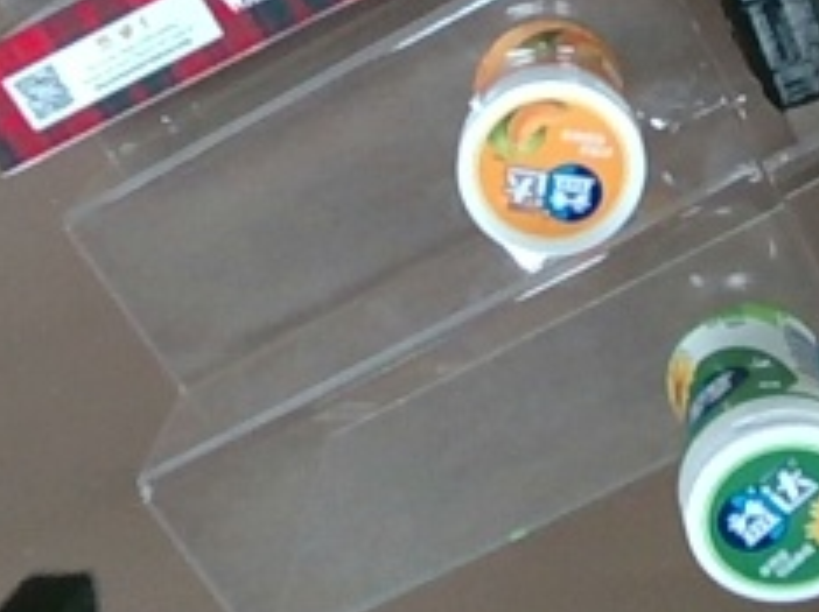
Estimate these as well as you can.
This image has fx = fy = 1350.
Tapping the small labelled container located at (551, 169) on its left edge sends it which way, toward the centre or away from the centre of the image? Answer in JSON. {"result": "away from the centre"}
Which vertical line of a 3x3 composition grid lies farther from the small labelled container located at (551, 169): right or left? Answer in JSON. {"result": "left"}
